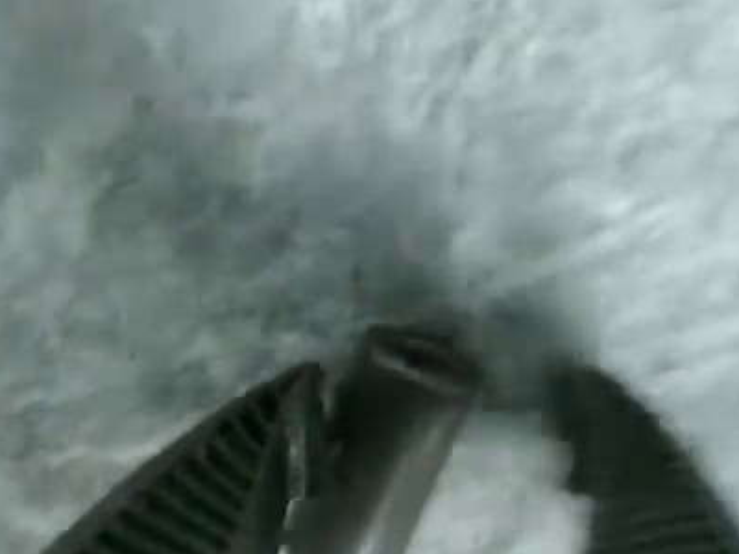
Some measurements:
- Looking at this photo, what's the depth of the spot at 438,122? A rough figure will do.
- Around 0.11 metres
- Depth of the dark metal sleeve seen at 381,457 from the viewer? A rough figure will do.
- Around 0.11 metres
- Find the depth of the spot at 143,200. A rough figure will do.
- Around 0.13 metres
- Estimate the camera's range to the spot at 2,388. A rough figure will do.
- Around 0.14 metres
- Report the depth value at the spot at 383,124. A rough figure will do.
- Around 0.12 metres
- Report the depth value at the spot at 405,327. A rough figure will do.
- Around 0.12 metres
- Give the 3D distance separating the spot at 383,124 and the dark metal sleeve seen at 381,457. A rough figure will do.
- Around 0.05 metres
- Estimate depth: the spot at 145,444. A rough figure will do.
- Around 0.13 metres
